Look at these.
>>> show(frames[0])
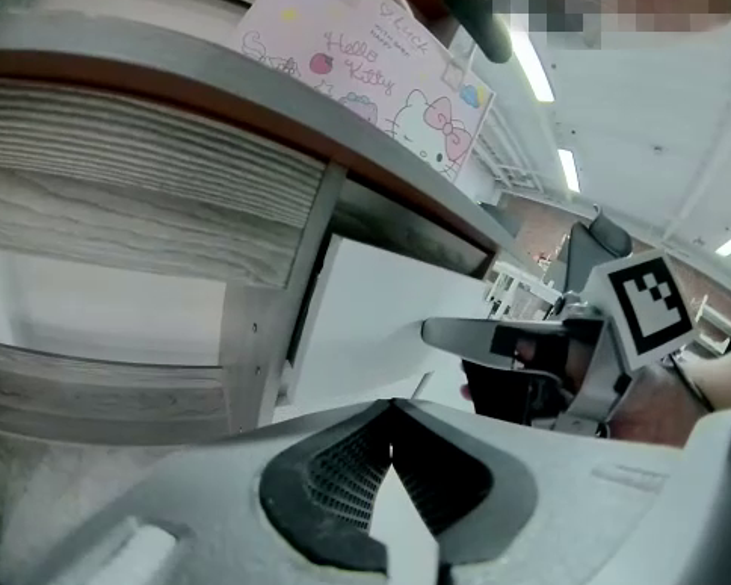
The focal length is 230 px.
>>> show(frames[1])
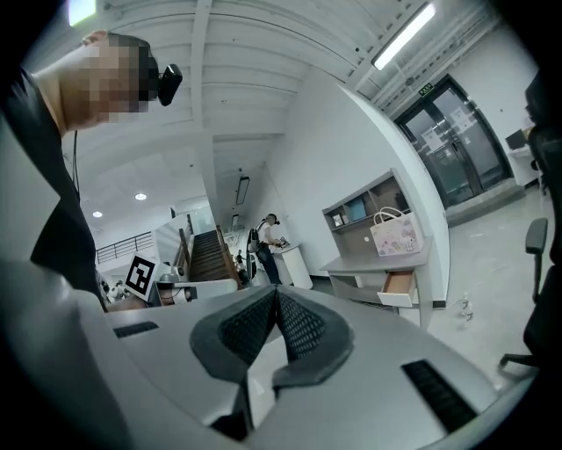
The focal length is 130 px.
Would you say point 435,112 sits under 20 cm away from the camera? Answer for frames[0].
no

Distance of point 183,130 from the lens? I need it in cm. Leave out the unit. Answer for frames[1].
115.8

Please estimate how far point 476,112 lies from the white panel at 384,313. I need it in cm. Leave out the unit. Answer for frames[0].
36.3

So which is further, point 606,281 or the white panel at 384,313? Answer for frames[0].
white panel at 384,313

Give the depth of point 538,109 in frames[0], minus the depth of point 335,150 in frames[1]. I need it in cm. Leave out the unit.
50.8

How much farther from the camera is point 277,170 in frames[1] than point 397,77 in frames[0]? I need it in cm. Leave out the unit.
223.5

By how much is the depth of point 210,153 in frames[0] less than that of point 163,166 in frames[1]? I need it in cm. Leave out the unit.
191.2

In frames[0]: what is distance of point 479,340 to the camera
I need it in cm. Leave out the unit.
13.7

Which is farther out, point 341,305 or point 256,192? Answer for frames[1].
point 256,192

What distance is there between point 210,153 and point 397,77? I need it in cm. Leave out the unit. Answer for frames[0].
28.0

